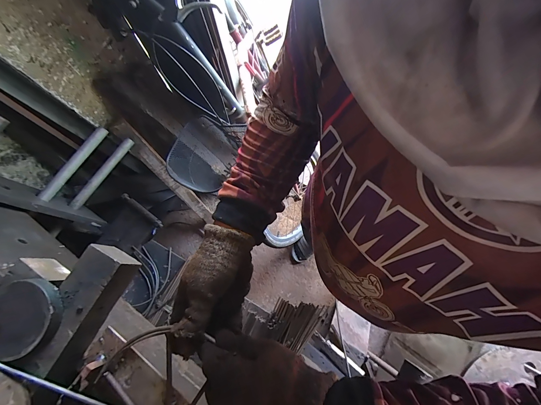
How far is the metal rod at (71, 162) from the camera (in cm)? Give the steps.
Edge pixels: (104, 128), (42, 200)
Actual size ~ 24.5 cm
Apparent size = sqrt((104 - 42)**2 + (200 - 128)**2) = 95 px
Focal length ~ 260 px
Depth = focal length * actual size / apparent size = 260 * 24.5 / 95 = 67.1 cm
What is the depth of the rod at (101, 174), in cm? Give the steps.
Edge pixels: (131, 140), (72, 208)
Actual size ~ 26.5 cm
Apparent size = sqrt((131 - 72)**2 + (208 - 140)**2) = 90 px
Depth = focal length * actual size / apparent size = 260 * 26.5 / 90 = 76.6 cm
